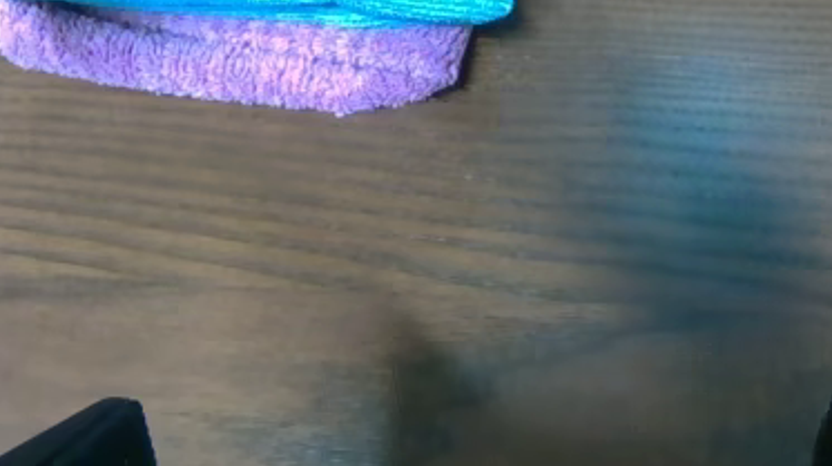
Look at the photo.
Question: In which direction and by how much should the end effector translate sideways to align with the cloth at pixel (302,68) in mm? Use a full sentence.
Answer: The horizontal offset in the image from the tool tip to the cloth at pixel (302,68) is 49 mm to the left.

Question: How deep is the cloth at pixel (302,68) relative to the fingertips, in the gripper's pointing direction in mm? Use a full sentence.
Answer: Projected onto the approach axis, the distance from the fingertips to the cloth at pixel (302,68) comes to 137 mm.

